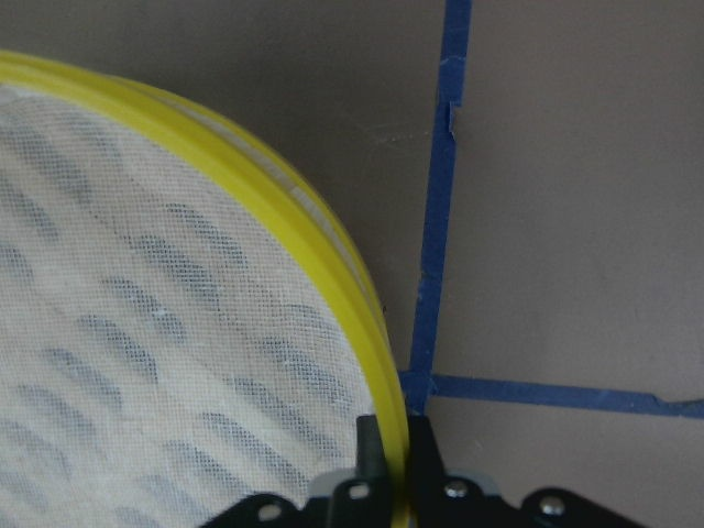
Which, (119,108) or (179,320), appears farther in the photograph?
(179,320)

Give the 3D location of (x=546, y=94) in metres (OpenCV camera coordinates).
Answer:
(0.075, -0.066, 0.199)

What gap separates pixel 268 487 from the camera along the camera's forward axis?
17.3 centimetres

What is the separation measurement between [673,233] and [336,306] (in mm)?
162

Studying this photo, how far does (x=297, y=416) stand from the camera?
0.539 feet

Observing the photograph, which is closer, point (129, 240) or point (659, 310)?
point (129, 240)

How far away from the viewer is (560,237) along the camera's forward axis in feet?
0.690

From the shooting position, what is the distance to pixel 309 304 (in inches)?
6.07

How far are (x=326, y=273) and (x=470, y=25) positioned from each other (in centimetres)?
13.2

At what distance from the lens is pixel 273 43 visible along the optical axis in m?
0.200

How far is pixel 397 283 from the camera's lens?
0.712ft

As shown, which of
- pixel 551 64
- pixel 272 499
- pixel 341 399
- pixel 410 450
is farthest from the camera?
pixel 551 64

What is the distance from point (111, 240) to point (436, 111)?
0.128 m

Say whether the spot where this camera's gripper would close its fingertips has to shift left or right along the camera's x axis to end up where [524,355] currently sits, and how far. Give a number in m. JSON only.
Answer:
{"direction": "right", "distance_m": 0.062}

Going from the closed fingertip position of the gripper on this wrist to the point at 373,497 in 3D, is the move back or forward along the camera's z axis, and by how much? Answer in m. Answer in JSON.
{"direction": "back", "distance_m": 0.049}

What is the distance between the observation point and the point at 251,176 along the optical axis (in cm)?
11.5

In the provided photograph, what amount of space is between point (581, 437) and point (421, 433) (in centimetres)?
12.1

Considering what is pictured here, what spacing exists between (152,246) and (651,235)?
0.624ft

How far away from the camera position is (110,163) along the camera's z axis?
0.488 ft

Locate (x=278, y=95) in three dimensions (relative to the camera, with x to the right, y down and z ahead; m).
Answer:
(-0.030, -0.067, 0.204)

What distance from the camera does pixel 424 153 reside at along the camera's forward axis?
0.206m

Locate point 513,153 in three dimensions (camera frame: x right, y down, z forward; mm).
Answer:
(63, -44, 204)

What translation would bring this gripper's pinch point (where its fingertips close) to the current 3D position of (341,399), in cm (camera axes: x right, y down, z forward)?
(-1.6, -1.5, 0.0)

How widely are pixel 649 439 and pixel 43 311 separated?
0.811ft

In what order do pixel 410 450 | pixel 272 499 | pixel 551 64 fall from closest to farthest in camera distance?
pixel 272 499 → pixel 410 450 → pixel 551 64

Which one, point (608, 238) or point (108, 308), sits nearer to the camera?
point (108, 308)

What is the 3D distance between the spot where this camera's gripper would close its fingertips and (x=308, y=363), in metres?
0.037
